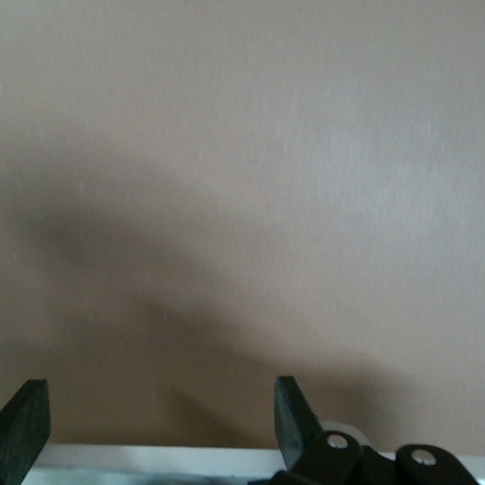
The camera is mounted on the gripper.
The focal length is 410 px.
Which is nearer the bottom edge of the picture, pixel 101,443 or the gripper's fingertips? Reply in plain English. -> Pixel 101,443 is closer to the bottom edge than the gripper's fingertips.
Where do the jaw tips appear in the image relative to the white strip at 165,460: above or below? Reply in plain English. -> In the image, the jaw tips are above the white strip at 165,460.
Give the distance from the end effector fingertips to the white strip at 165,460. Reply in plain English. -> Approximately 2.8cm.
